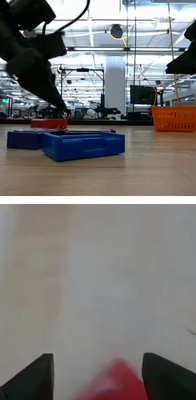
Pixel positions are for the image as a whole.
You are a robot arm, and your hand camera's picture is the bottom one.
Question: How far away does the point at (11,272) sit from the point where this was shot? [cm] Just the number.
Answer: 18.2

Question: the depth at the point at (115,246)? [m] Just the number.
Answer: 0.191

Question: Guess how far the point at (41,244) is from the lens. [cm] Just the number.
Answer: 19.1

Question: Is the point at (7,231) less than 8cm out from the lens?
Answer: No.

